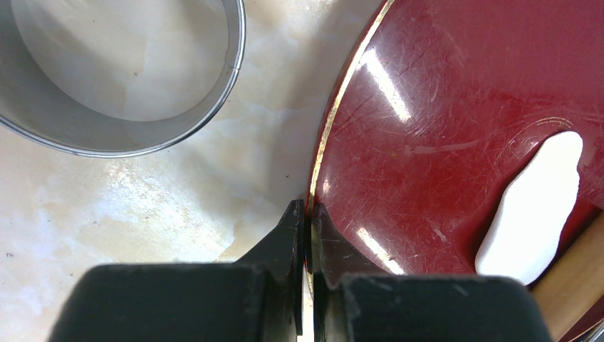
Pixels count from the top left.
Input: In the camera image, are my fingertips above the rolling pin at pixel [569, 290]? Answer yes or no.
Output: yes
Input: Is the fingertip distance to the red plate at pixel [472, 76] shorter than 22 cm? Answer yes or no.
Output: yes
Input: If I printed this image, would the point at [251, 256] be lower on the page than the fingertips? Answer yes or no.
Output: yes
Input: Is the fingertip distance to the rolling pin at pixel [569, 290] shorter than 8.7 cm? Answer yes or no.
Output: no
